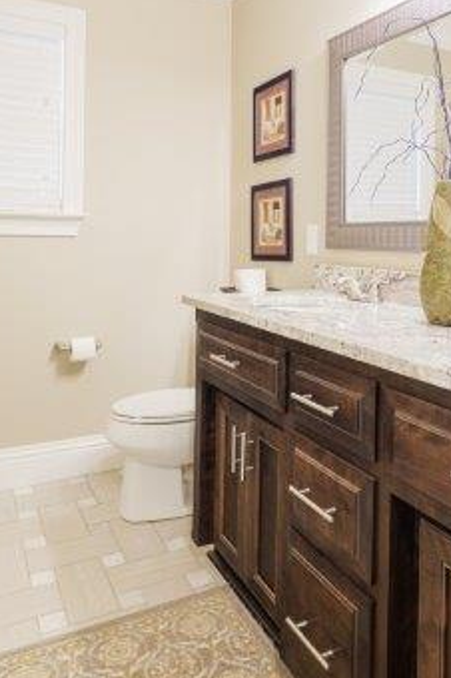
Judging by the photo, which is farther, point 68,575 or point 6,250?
point 6,250

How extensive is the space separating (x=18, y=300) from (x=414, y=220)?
5.77ft

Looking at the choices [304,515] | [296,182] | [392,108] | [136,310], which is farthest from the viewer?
[136,310]

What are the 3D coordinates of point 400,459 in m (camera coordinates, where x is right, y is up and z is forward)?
(0.33, -0.22, 1.09)

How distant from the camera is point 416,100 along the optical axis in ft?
5.49

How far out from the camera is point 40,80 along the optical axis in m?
2.42

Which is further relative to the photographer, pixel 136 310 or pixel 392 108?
pixel 136 310

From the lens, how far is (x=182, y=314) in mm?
2915

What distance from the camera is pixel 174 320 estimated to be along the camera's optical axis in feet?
9.52

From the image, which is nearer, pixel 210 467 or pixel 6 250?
pixel 210 467

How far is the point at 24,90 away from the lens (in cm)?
241

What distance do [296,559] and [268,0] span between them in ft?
7.53

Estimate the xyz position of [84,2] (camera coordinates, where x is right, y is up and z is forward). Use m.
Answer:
(-0.66, 1.58, 2.43)

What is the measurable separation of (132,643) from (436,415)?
119cm

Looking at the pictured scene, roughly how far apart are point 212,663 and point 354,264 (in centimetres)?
129

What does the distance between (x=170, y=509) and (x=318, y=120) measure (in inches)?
65.9

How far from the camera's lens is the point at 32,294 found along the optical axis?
260 centimetres

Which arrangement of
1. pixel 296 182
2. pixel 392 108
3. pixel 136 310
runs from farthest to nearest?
1. pixel 136 310
2. pixel 296 182
3. pixel 392 108

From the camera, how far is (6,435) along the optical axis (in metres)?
2.68

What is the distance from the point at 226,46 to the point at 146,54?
1.48ft

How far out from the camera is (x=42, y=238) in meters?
2.57

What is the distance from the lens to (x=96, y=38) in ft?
8.13

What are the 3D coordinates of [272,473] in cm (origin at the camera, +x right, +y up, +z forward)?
(13, -35, 160)
